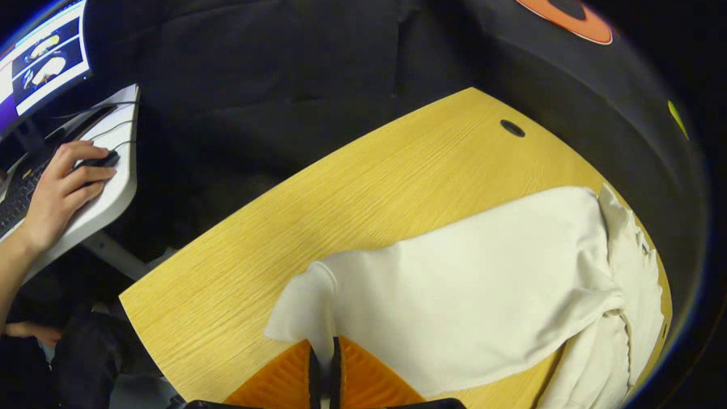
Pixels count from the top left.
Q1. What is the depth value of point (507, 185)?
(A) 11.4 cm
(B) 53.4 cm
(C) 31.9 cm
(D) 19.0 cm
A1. C

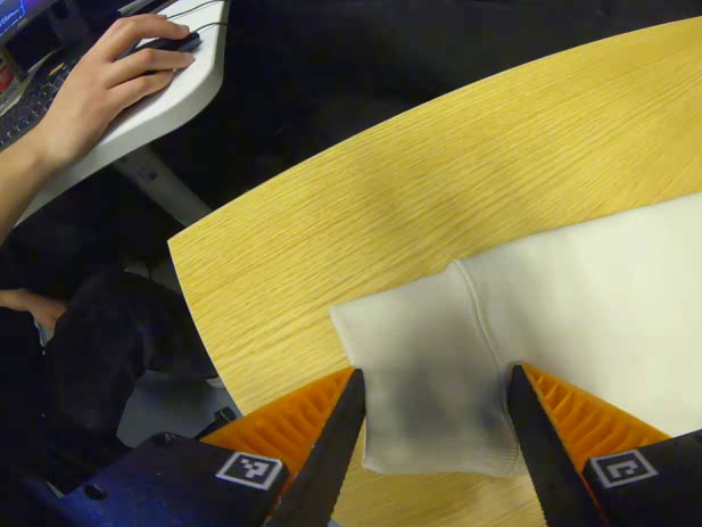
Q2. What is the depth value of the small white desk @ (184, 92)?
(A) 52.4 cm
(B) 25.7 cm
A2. B

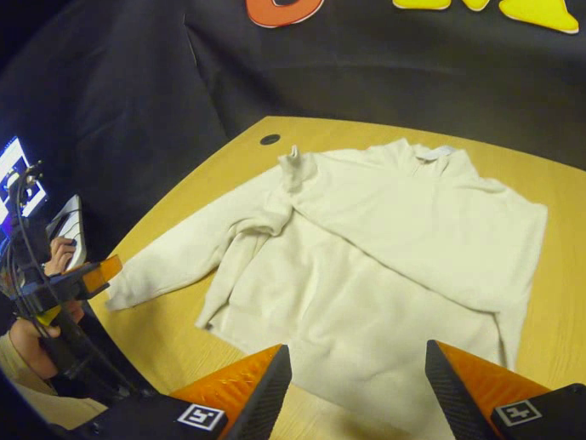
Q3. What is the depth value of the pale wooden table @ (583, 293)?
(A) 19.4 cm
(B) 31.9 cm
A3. A

